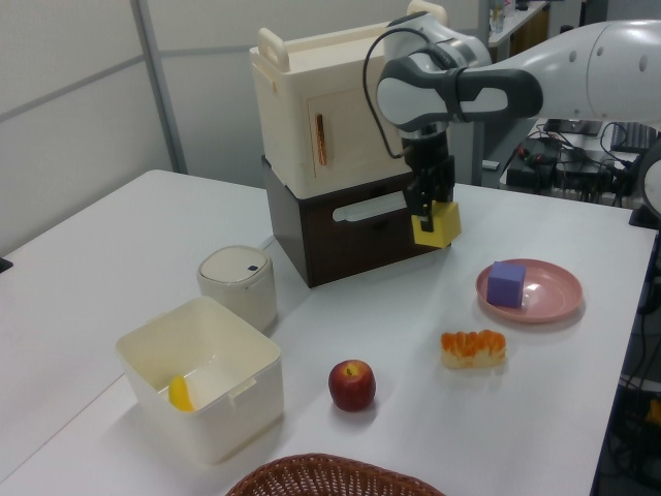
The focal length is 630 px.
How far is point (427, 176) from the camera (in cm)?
105.2
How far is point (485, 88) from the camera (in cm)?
75.3
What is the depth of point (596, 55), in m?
0.67
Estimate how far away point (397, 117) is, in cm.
87.2
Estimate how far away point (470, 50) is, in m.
0.88
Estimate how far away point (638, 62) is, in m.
0.64
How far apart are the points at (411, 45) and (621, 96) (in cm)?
35.7
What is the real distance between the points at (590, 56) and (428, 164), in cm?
38.1
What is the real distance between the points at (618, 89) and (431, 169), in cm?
42.4
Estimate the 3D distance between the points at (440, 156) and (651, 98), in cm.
41.6
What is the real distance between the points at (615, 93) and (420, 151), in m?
0.39
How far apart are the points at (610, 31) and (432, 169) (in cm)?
42.3
